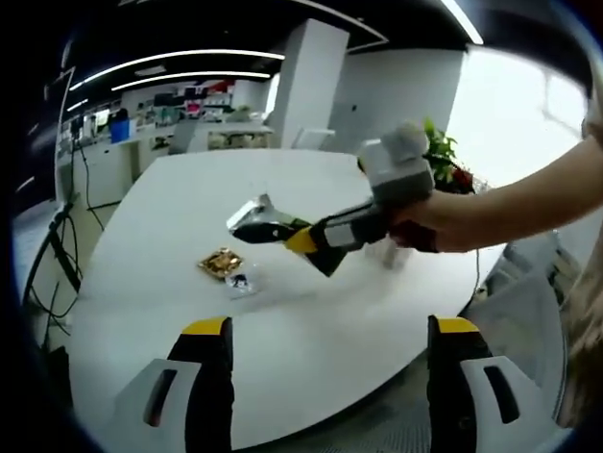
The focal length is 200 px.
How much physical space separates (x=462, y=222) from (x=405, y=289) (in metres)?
0.201

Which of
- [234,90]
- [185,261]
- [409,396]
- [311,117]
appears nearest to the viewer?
[409,396]

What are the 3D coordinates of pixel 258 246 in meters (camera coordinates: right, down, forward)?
(-0.078, 0.036, 0.365)

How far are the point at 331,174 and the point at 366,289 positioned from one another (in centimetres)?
62.4

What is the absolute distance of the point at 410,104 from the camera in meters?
2.069

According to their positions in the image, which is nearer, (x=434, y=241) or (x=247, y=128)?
(x=434, y=241)

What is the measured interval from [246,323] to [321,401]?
0.131 m

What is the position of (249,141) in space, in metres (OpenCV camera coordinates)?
(-1.069, -1.668, 3.717)

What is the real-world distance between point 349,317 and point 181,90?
207.15 inches

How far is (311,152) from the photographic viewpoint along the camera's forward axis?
4.001ft

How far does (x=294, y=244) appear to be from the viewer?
246 mm

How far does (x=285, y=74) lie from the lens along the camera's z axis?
229.2cm

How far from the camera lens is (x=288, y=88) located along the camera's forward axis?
90.11 inches

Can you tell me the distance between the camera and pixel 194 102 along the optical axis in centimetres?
352.0

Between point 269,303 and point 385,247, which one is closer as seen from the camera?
point 269,303

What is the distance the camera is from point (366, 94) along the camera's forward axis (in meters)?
2.609

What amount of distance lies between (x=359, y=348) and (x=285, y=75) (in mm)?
3106

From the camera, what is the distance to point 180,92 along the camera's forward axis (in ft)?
10.749

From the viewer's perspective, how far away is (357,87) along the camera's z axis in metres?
2.701

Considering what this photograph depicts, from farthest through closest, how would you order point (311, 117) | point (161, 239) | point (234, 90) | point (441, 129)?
1. point (234, 90)
2. point (311, 117)
3. point (441, 129)
4. point (161, 239)

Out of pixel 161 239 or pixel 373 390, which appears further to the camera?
pixel 161 239

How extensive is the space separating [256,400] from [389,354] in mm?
169

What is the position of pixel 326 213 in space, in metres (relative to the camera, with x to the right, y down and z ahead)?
(0.065, -0.034, 0.516)
